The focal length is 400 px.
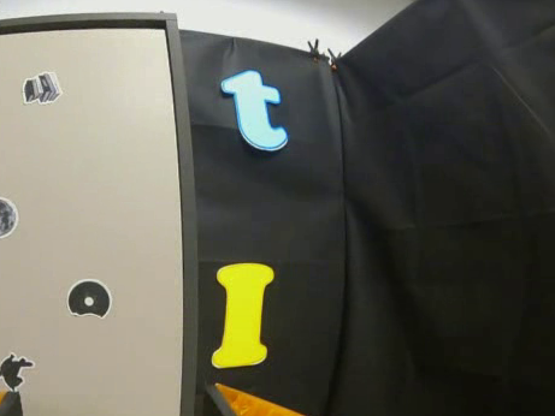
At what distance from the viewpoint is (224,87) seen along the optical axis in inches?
40.72

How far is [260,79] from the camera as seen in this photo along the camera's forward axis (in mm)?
1116

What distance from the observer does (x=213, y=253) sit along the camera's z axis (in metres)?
0.916

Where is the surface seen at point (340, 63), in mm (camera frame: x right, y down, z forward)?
(252, -526, 1218)

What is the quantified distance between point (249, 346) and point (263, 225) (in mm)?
348

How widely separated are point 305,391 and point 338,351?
0.506 ft

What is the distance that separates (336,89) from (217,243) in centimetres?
71.7

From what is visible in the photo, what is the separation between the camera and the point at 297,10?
53.10 inches

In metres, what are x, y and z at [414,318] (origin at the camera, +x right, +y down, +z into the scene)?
(0.362, 0.281, 0.884)

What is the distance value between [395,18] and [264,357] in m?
1.092

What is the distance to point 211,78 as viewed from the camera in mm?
1030

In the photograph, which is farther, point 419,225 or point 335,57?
point 335,57

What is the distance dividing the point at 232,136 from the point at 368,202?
1.391 feet

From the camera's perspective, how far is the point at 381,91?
105.6 centimetres

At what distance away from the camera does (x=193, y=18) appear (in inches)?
43.87

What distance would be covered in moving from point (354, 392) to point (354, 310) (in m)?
0.255

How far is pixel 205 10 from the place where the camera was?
1.148m

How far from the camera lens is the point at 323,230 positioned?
110.3 cm

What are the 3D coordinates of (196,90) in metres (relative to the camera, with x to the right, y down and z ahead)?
(-0.197, -0.360, 0.992)

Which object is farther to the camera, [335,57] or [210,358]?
[335,57]

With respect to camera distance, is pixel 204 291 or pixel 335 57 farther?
pixel 335 57
